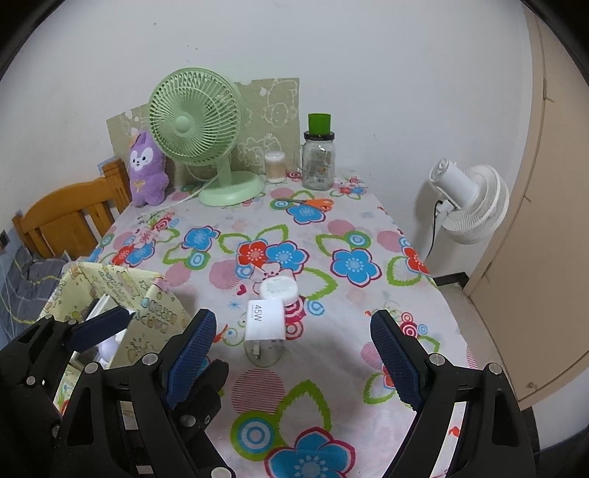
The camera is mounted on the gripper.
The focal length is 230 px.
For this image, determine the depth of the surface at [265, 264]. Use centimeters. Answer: Relative to the camera, the surface at [265, 264] sits at a depth of 36 centimeters.
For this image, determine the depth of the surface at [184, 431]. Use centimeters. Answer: Relative to the camera, the surface at [184, 431] sits at a depth of 6 centimeters.
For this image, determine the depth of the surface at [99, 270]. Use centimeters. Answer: Relative to the camera, the surface at [99, 270] sits at a depth of 22 centimeters.
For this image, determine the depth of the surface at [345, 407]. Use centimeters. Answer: Relative to the camera, the surface at [345, 407] sits at a depth of 19 centimeters.
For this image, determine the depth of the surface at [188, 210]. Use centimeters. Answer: Relative to the camera, the surface at [188, 210] sits at a depth of 51 centimeters.
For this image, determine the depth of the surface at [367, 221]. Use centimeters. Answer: Relative to the camera, the surface at [367, 221] sits at a depth of 44 centimeters.
